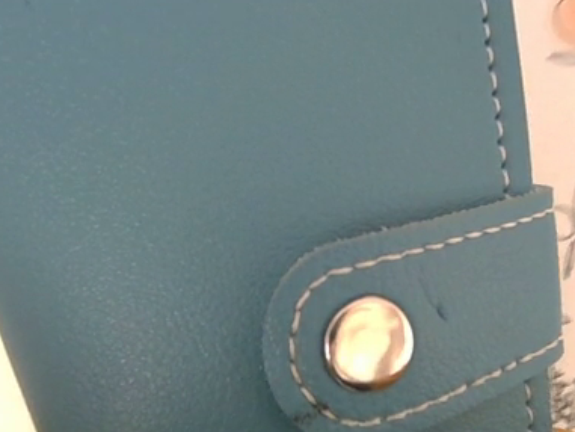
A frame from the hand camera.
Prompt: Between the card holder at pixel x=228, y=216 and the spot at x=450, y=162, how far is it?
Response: 25 mm

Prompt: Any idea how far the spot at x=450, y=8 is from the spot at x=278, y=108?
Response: 22 mm

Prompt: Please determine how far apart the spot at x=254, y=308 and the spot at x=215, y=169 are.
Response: 15 mm

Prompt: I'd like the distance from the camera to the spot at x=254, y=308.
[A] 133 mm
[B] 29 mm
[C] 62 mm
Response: [C]

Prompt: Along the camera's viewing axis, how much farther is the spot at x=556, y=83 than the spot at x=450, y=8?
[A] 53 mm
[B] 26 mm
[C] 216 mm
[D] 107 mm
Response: [A]

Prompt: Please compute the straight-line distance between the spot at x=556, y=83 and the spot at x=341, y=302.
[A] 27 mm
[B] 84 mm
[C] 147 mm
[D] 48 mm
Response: [B]

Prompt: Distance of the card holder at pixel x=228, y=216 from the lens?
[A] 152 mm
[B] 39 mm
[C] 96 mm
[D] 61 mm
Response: [D]

